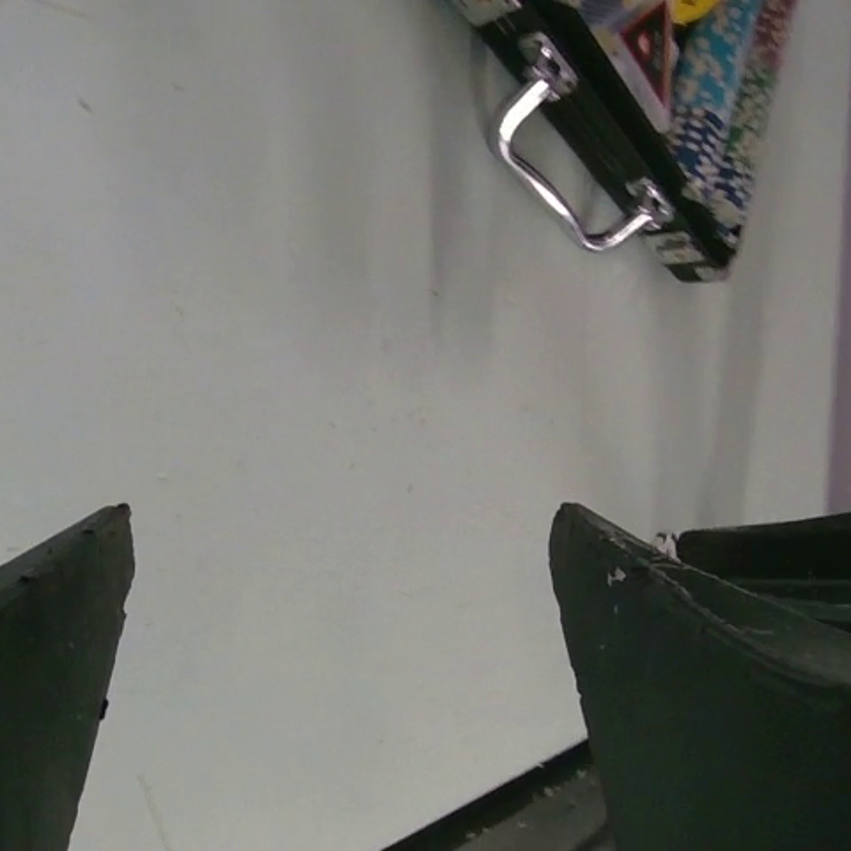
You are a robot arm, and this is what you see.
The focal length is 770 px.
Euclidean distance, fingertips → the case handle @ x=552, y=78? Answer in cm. roughly 26.0 cm
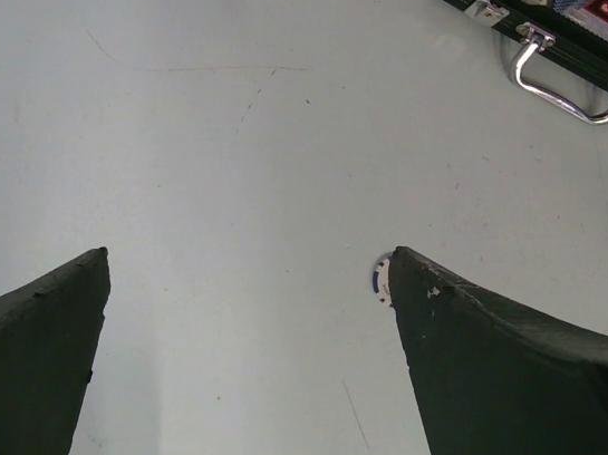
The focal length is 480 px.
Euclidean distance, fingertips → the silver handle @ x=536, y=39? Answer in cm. roughly 37.1 cm
